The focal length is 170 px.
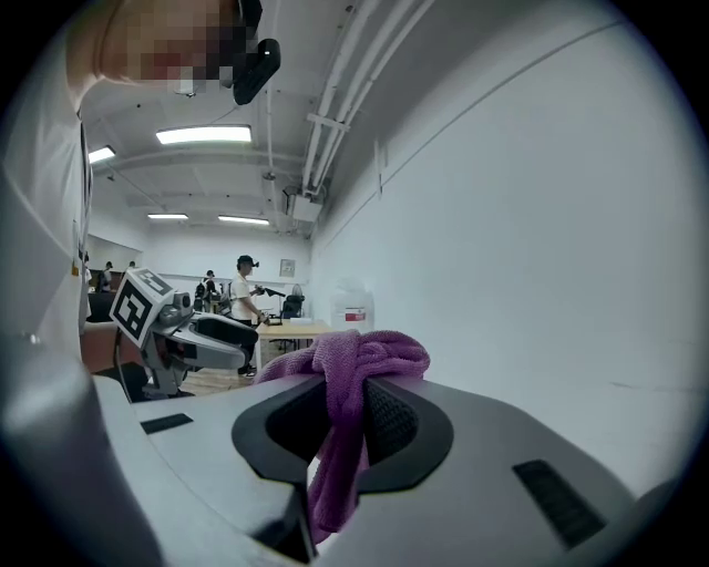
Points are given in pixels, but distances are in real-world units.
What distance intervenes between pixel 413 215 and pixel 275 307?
173.17 inches

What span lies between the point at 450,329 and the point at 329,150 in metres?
1.94

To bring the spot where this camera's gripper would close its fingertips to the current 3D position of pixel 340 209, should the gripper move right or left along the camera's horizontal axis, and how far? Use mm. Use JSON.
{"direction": "left", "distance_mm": 197}

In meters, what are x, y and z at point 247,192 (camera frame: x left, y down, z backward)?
(2.331, -1.988, -3.043)

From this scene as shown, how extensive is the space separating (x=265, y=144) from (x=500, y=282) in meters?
3.23

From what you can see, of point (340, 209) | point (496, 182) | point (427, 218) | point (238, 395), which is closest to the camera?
point (238, 395)

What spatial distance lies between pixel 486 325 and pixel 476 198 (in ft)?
1.60

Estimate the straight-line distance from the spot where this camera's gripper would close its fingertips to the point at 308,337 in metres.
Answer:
2.03

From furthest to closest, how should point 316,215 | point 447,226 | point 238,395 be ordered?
point 316,215 > point 447,226 > point 238,395

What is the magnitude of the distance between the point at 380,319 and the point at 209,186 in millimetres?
4281

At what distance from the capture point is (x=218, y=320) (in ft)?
0.74

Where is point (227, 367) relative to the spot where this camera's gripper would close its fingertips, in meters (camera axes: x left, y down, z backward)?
(0.135, 0.042, -0.044)

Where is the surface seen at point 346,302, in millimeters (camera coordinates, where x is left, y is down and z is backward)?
(60, 147, -1223)

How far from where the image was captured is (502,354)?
0.41m

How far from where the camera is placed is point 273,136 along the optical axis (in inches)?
76.01

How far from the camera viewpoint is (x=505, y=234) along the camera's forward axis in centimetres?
44.0

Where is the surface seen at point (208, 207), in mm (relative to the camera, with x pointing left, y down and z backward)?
(3450, -1789, -3039)

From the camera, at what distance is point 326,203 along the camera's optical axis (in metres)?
3.24

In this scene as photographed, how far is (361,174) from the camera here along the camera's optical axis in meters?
1.75

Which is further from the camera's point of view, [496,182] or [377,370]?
[496,182]

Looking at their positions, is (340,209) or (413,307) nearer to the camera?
(413,307)

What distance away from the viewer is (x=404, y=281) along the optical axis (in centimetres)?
95.4

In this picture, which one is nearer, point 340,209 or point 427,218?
point 427,218

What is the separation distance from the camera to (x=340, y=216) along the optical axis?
2331 mm

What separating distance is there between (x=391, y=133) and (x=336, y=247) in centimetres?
157.1

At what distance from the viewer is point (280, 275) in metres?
4.57

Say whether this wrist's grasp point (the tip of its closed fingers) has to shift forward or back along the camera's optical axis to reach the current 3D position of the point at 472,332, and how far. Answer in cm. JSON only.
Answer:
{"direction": "forward", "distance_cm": 42.9}
